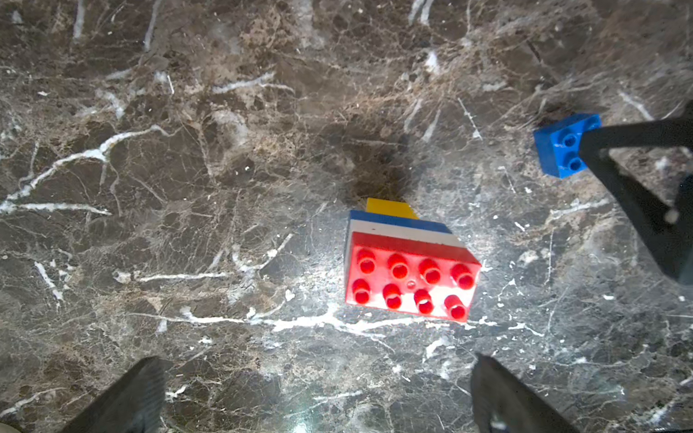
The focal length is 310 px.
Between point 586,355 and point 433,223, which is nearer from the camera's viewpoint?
point 433,223

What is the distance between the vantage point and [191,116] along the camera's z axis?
22.3 cm

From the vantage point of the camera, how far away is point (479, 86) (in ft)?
0.744

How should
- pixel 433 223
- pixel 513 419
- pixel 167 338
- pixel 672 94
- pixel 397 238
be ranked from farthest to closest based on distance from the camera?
pixel 167 338, pixel 672 94, pixel 433 223, pixel 397 238, pixel 513 419

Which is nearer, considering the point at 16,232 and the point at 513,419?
the point at 513,419

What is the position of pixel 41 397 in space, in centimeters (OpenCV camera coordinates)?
(-31.7, 17.5, 29.6)

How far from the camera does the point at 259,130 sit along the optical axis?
22.8cm

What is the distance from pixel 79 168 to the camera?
0.230 m

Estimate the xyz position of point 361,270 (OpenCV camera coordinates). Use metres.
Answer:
(0.006, 0.025, 0.155)

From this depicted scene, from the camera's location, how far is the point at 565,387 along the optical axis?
1.010 feet

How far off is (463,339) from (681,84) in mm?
233

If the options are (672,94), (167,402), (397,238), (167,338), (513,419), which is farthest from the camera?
(167,402)

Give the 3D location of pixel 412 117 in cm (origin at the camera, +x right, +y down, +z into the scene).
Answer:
(4.7, -6.8, 23.1)

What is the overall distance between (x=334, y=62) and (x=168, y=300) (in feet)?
0.779

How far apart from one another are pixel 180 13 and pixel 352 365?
1.000 ft

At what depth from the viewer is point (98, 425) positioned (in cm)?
6.4

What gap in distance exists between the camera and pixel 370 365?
0.968 ft

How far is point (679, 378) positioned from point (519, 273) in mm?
179

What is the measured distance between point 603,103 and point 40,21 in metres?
0.409

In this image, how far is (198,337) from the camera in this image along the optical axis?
28.1 centimetres

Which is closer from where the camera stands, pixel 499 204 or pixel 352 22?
pixel 352 22

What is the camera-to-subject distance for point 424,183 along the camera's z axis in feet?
0.808

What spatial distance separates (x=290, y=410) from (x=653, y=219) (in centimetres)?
30.6
